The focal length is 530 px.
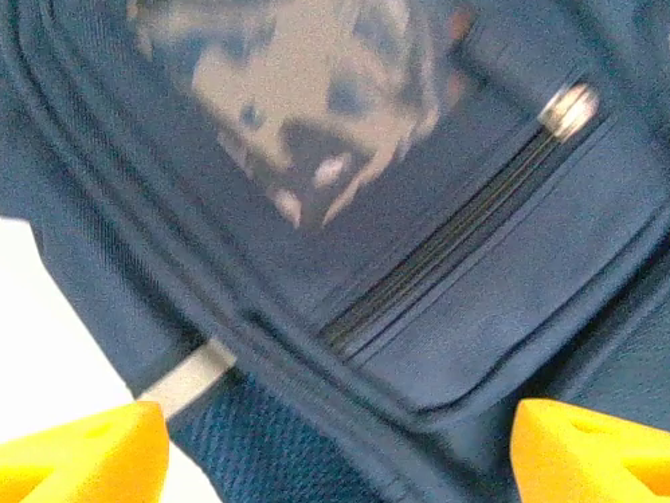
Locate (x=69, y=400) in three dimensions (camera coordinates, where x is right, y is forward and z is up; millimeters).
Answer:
(-99, 197, -56)

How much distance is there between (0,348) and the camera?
0.635 feet

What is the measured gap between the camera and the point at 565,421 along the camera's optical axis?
81 millimetres

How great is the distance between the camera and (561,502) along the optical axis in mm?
76

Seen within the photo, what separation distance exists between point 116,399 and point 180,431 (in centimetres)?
3.8

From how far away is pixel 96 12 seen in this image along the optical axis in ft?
0.548

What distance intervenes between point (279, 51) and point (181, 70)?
0.033 metres

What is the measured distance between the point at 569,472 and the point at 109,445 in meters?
0.064

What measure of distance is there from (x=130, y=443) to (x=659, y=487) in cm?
7.6

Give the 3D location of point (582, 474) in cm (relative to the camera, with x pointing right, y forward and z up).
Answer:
(3.2, 6.9, -2.9)

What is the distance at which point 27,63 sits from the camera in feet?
0.535

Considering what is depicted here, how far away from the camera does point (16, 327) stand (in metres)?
0.194

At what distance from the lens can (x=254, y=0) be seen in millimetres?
174

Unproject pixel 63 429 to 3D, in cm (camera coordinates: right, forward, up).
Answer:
(-4.2, 8.1, -2.7)

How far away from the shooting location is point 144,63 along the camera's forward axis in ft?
0.553

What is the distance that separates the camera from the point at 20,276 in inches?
7.60
